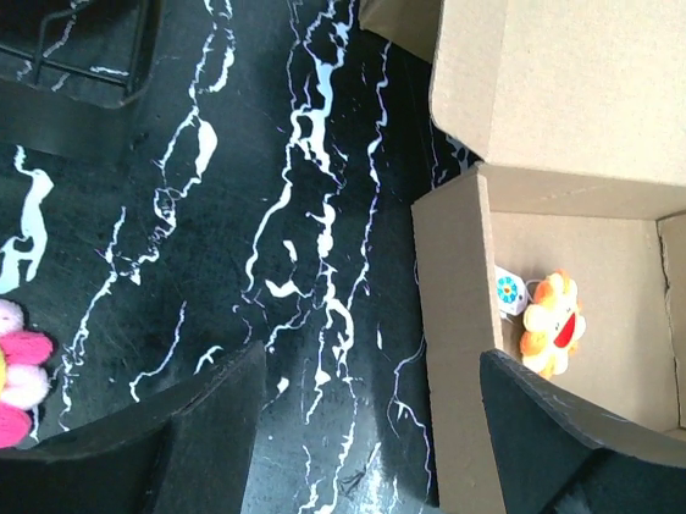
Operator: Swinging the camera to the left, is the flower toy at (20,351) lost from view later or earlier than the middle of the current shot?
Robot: Later
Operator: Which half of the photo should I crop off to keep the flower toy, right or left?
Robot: Right
